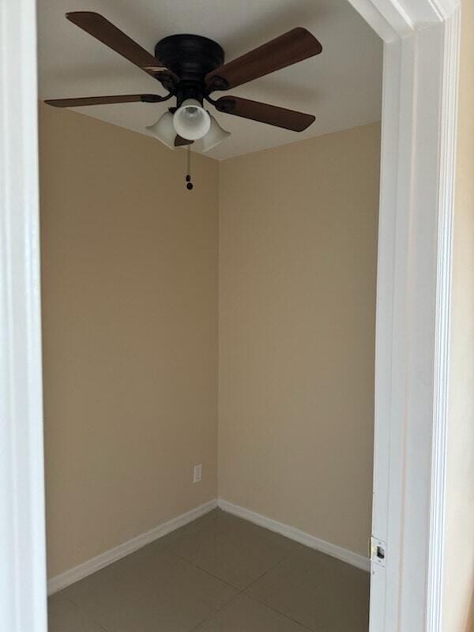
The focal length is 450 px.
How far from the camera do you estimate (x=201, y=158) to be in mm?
2998

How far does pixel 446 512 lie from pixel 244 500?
2.15 m

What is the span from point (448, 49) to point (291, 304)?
1898 millimetres

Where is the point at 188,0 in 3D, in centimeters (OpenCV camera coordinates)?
(-15, -99, 140)

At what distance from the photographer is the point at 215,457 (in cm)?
324

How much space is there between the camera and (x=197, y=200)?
2.98 m

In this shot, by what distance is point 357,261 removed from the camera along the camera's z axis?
253cm

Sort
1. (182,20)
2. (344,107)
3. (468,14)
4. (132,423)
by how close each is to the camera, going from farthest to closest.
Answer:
(132,423)
(344,107)
(182,20)
(468,14)

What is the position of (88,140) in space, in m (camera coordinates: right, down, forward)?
(-0.79, -0.93, 2.38)

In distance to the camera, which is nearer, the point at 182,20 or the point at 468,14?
the point at 468,14

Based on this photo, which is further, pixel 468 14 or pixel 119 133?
pixel 119 133

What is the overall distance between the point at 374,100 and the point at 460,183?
1.23 metres

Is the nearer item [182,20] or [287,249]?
[182,20]

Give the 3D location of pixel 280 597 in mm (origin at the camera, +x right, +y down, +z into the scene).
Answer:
(223, 1460, 2316)

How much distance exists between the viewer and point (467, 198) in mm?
1212

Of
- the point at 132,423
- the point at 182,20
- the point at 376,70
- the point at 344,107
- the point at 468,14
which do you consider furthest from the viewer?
the point at 132,423

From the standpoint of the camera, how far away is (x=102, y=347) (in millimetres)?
2496

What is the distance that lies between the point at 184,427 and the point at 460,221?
7.49 ft

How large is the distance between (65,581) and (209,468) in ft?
3.74

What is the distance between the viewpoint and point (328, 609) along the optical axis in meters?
2.24

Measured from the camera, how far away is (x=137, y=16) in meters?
1.50

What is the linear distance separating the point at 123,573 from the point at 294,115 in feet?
8.12

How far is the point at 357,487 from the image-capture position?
102 inches
